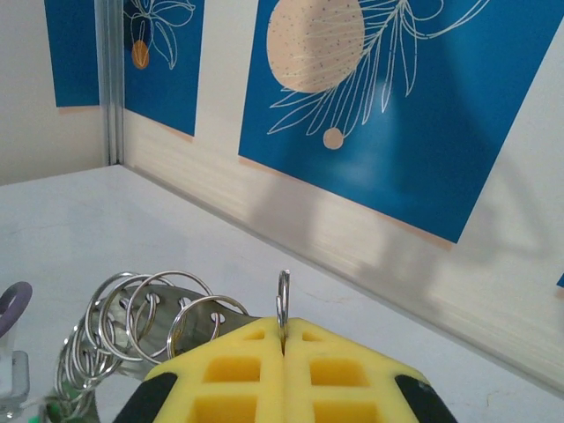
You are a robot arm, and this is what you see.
depth of the back wall at [397, 106]
Answer: The depth is 49.0 cm.
Could you figure out which of point [114, 29] and point [481, 19] is farther away?
Answer: Point [114, 29].
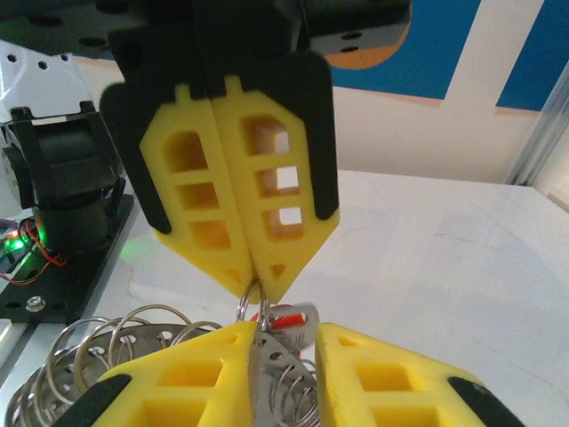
depth of point [240, 125]
Answer: The depth is 7.7 cm.
Could you figure out which of the red tag at [286, 315] and point [510, 66] is farther away?
Answer: Point [510, 66].
